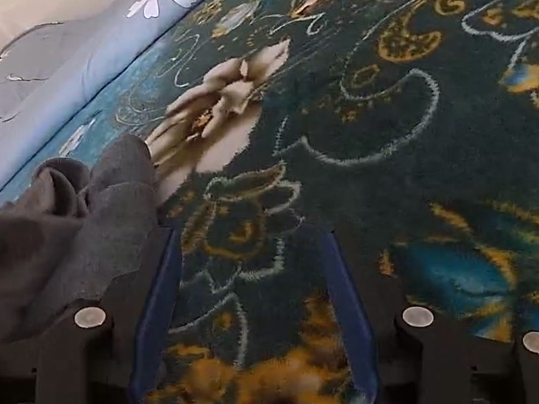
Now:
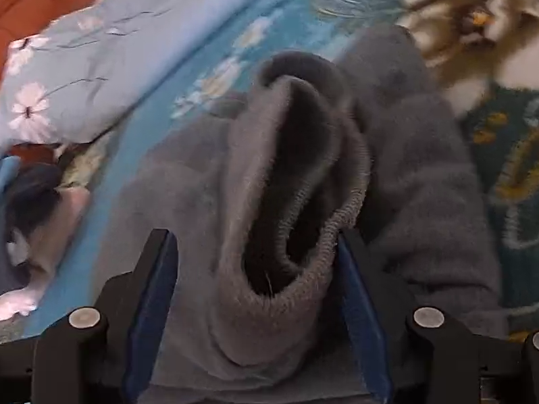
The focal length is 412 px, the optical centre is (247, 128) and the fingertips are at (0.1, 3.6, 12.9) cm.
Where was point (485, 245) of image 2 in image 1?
[147, 282]
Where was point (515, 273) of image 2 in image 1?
[179, 304]
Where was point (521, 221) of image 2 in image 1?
[186, 268]
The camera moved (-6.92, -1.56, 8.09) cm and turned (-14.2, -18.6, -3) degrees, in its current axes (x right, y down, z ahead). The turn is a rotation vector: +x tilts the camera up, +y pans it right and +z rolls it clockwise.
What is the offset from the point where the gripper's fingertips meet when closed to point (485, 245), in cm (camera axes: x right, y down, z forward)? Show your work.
Same point in image 1: (147, 282)
Lens distortion: too large to triangulate
Estimated depth ≈ 11.8 cm
Right of the camera ≈ 8.0 cm
Down from the camera ≈ 3.9 cm
Offset = (right, down, depth) - fingertips = (8.0, 3.9, 11.8) - (0.1, 3.6, 12.9) = (7.9, 0.3, -1.1) cm
Would the fingertips close on that exact spot? no
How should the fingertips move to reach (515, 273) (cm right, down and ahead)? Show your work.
Same point in image 1: (179, 304)
Lens distortion: too large to triangulate
Estimated depth ≈ 11.5 cm
Right of the camera ≈ 9.4 cm
Down from the camera ≈ 5.1 cm
Offset = (right, down, depth) - fingertips = (9.4, 5.1, 11.5) - (0.1, 3.6, 12.9) = (9.3, 1.5, -1.4) cm
Would the fingertips close on that exact spot? no
